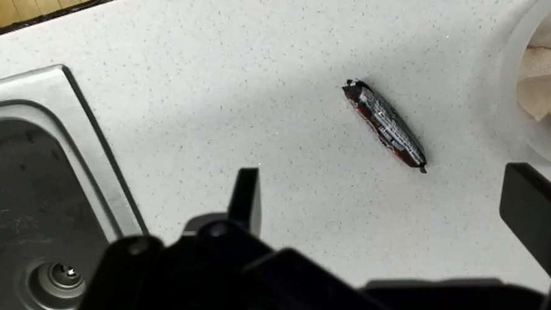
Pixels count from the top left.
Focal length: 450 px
Is a dark wrapped bar visible? Answer yes or no.
Answer: yes
Find a white kitchen counter. Give the pixel, then the depth in centimetres.
Answer: <244, 113>, 49.9 cm
